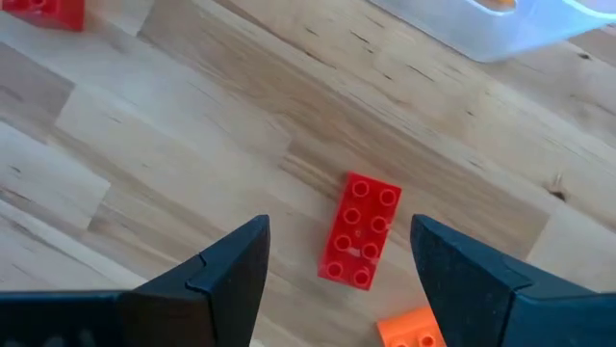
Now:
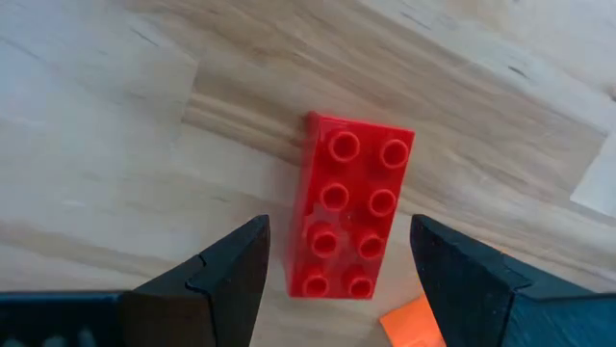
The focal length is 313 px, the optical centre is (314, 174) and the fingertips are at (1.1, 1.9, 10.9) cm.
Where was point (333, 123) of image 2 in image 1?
[356, 176]
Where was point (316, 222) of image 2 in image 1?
[339, 229]
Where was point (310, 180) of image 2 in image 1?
[339, 207]
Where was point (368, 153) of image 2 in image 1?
[373, 195]
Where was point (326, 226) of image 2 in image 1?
[344, 232]
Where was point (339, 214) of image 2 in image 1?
[353, 226]
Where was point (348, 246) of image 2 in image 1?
[356, 248]
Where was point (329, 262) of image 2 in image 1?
[344, 255]
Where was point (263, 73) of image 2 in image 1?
[324, 148]
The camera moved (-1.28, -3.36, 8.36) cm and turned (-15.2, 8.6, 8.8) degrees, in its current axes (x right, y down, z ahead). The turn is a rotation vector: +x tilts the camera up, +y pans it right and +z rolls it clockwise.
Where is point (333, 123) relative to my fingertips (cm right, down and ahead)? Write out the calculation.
Match in image 1: (356, 176)
Lens distortion: small
Corrected for the turn = (356, 176) rotated by (15.2, -8.6, -8.8) degrees = (303, 89)
Parallax in y = 89 - 123 = -34 px
Pixels from centre = 89 - 174 = -85 px
Depth = (focal length × move down - pixels from centre × move ahead) / parallax = (313 × (-3.36) - (-85) × 8.36) / (-34) = (-1051.68 - (-710.6)) / (-34) = -341.08 / (-34) = 10.0 cm
Right of the camera = (x - centre x) × depth / focal length = (333 - 314) × 10.0 / 313 = 0.6 cm
Down from the camera = (y - centre y) × depth / focal length = (123 - 174) × 10.0 / 313 = -1.6 cm
From the fingertips = (right, down, depth) - fingertips = (0.6, -1.6, 10.0) - (1.1, 1.9, 10.9) = (-0.5, -3.5, -0.9) cm
Between the fingers? no
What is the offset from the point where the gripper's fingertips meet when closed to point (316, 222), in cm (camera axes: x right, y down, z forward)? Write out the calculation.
Match in image 1: (339, 229)
Lens distortion: small
Corrected for the turn = (339, 229) rotated by (15.2, -8.6, -8.8) degrees = (293, 145)
Parallax in y = 145 - 222 = -77 px
Pixels from centre = 145 - 174 = -29 px
Depth = (focal length × move down - pixels from centre × move ahead) / parallax = (313 × (-3.36) - (-29) × 8.36) / (-77) = (-1051.68 - (-242.44)) / (-77) = -809.24 / (-77) = 10.5 cm
Right of the camera = (x - centre x) × depth / focal length = (316 - 314) × 10.5 / 313 = 0.1 cm
Down from the camera = (y - centre y) × depth / focal length = (222 - 174) × 10.5 / 313 = 1.6 cm
From the fingertips = (right, down, depth) - fingertips = (0.1, 1.6, 10.5) - (1.1, 1.9, 10.9) = (-1.0, -0.3, -0.4) cm
Between the fingers? yes
